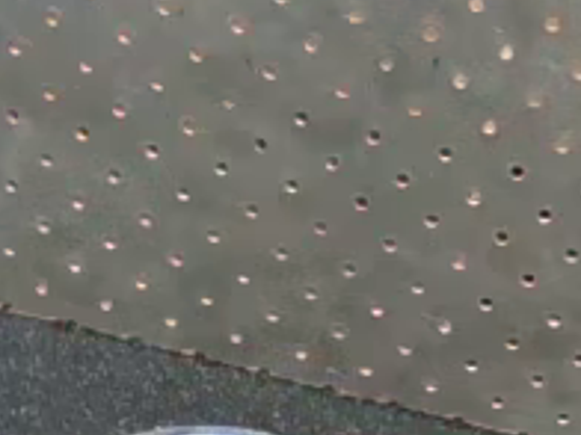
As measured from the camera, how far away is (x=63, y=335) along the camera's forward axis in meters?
0.403

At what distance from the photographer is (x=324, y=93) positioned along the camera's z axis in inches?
13.70

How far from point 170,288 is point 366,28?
0.127 meters

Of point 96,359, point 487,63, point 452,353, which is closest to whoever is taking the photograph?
point 487,63

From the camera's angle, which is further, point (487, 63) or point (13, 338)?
point (13, 338)

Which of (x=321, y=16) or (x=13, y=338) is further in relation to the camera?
(x=13, y=338)

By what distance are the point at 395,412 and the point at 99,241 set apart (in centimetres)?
12.9

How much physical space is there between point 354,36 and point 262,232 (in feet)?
0.265

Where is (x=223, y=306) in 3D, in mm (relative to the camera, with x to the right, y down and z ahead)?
(-23, 34, 386)

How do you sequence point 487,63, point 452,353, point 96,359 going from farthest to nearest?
point 96,359 → point 452,353 → point 487,63

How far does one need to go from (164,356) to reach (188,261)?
40mm

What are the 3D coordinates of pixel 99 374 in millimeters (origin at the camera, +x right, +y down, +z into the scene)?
(-68, 59, 383)

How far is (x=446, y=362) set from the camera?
0.365m

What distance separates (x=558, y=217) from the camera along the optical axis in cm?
33.5

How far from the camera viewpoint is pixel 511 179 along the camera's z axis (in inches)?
13.21

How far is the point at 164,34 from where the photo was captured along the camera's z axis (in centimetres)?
36.0

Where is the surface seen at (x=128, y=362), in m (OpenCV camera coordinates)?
(-0.058, 0.056, 0.390)

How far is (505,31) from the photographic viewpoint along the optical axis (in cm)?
32.1

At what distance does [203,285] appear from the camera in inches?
15.21

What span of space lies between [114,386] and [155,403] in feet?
0.058

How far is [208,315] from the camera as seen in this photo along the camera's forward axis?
15.34 inches

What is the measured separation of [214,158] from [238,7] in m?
0.054

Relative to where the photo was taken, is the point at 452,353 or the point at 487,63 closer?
the point at 487,63
